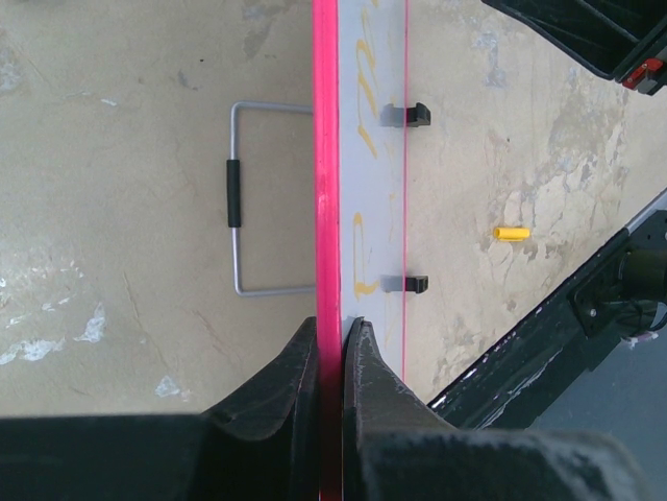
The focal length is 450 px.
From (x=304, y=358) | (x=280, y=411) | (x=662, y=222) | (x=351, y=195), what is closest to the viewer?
(x=280, y=411)

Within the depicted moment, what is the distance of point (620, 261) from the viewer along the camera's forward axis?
528mm

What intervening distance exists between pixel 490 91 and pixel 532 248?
0.177m

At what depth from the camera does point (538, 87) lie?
469 millimetres

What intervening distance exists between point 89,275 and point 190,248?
7.0 centimetres

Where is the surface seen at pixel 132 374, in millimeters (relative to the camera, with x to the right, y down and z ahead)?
(-151, 93, 344)

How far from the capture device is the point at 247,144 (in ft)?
1.181

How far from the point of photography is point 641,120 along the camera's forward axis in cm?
54.0

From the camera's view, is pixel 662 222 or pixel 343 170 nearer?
pixel 343 170

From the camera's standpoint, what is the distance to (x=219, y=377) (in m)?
0.369

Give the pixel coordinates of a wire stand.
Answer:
(233,194)

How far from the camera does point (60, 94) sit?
311 mm

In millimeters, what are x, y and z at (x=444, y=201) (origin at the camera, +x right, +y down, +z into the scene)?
(110, -48, 437)

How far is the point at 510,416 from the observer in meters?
0.492

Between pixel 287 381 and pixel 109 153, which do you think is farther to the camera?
pixel 109 153

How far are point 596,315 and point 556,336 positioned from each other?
2.68 inches

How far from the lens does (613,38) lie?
0.208 metres

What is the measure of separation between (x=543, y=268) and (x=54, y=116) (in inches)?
18.90
